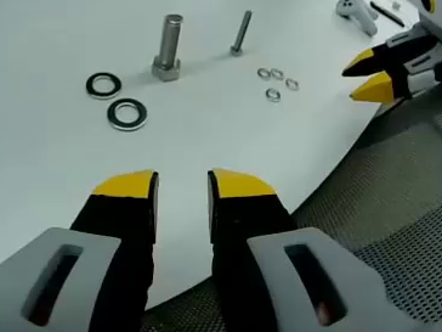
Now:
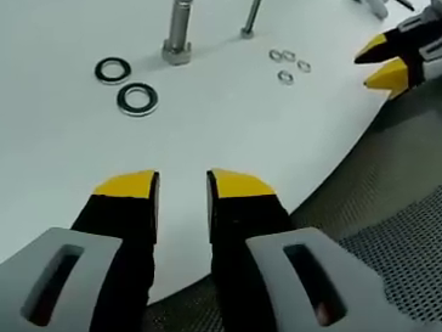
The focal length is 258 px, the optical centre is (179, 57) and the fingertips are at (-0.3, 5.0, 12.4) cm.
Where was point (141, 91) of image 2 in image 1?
[131, 106]
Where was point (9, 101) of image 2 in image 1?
[1, 111]
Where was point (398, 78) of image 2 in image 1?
[384, 90]
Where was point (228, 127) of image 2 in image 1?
[217, 141]
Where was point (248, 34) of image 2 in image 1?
[237, 52]
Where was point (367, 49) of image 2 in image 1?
[354, 62]
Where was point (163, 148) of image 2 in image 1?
[153, 159]
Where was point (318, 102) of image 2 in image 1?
[306, 118]
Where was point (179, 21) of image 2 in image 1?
[169, 38]
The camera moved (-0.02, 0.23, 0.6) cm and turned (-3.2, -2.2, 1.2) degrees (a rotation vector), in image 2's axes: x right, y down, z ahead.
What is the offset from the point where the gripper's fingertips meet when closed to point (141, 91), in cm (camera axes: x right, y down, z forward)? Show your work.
Match in image 1: (131, 106)
Lens distortion: small
Corrected for the turn = (131, 106) rotated by (3.2, 2.2, -1.2) degrees = (142, 92)
Parallax in x = 142 - 141 = 1 px, too small to triangulate
Estimated depth ~ 23.4 cm
Right of the camera = (x - centre x) * depth / focal length = (141 - 179) * 23.4 / 258 = -3.4 cm
Down from the camera = (y - centre y) * depth / focal length = (91 - 57) * 23.4 / 258 = 3.1 cm
From the fingertips = (right, down, depth) - fingertips = (-3.4, 3.1, 23.4) - (-0.3, 5.0, 12.4) = (-3.1, -1.9, 11.0) cm
Would closing now pinch that exact spot? no
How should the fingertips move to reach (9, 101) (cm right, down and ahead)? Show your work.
Match in image 1: (1, 111)
Lens distortion: too large to triangulate
Estimated depth ~ 19.9 cm
Right of the camera ~ -15.9 cm
Down from the camera ~ 4.0 cm
From the fingertips = (right, down, depth) - fingertips = (-15.9, 4.0, 19.9) - (-0.3, 5.0, 12.4) = (-15.6, -1.0, 7.5) cm
Would closing now pinch that exact spot? no
